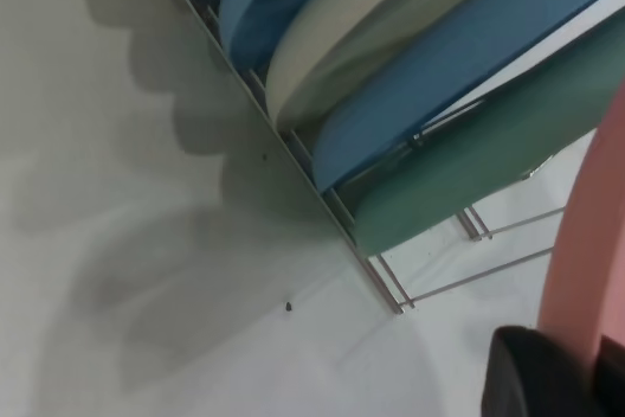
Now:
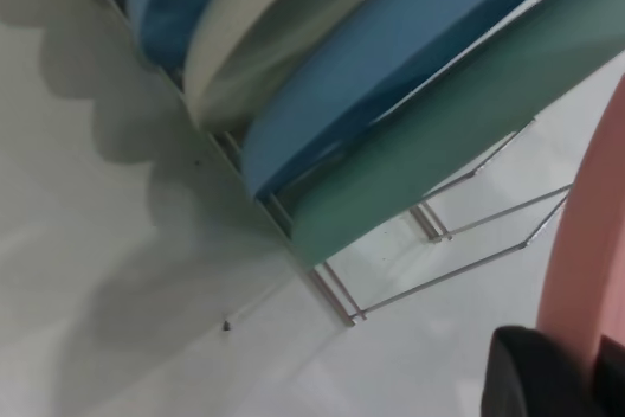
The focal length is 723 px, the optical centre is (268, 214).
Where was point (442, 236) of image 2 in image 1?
[482, 235]
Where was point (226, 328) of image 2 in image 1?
[289, 309]
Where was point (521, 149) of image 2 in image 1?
[558, 156]
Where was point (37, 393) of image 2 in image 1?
[123, 360]
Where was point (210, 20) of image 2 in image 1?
[299, 26]
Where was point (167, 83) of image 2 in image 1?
[239, 83]
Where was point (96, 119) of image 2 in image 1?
[175, 113]
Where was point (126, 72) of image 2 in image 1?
[201, 71]
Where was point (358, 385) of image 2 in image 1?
[404, 369]
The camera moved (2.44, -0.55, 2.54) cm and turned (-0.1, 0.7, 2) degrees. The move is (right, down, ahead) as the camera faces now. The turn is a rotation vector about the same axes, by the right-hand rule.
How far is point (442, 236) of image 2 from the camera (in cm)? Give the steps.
In image 1: (482, 235)
Lens distortion: small
Without the rotation = (482, 235) rotated by (0.1, -0.7, -2) degrees = (473, 226)
Shift in x = 473 − 442 = 31 px
Pixels from centre = 473 − 268 = 205 px
Depth = (focal length × move right − pixels from centre × move ahead) ÷ shift = (723 × 2.44 − 205 × 2.54) ÷ 31 = (1764.12 − 520.7) ÷ 31 = 1243.42 ÷ 31 = 40.1 cm
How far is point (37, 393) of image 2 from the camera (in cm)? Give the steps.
In image 1: (123, 360)
Lens distortion: small
Without the rotation = (123, 360) rotated by (0.1, -0.7, -2) degrees = (119, 364)
Shift in x = 119 − 37 = 82 px
Pixels from centre = 119 − 268 = -149 px
Depth = (focal length × move right − pixels from centre × move ahead) ÷ shift = (723 × 2.44 − (-149) × 2.54) ÷ 82 = (1764.12 − (-378.46)) ÷ 82 = 2142.58 ÷ 82 = 26.1 cm
